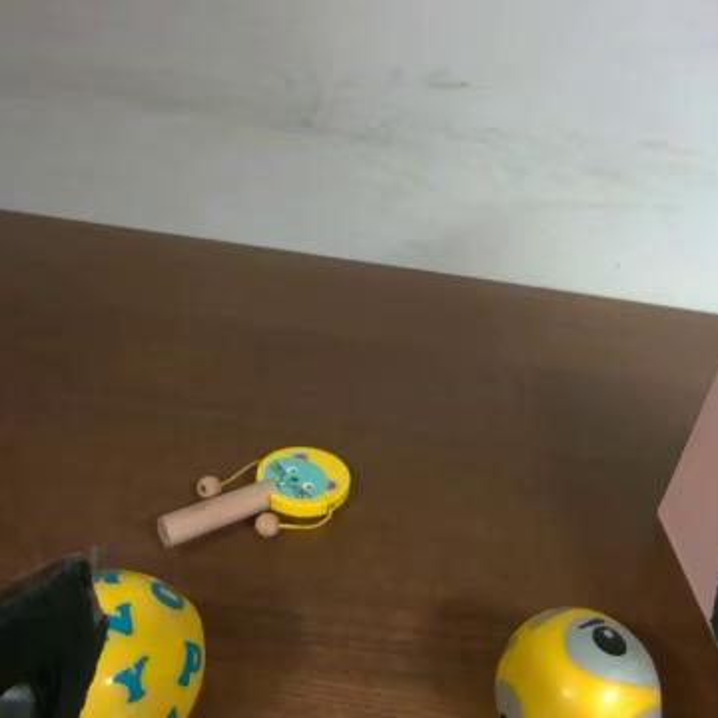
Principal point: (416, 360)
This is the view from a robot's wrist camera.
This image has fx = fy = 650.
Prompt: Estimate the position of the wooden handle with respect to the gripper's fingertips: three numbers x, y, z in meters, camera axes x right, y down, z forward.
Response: (-0.097, 0.040, 0.212)

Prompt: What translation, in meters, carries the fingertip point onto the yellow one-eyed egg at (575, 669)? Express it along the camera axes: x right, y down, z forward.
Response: (0.054, 0.070, 0.120)

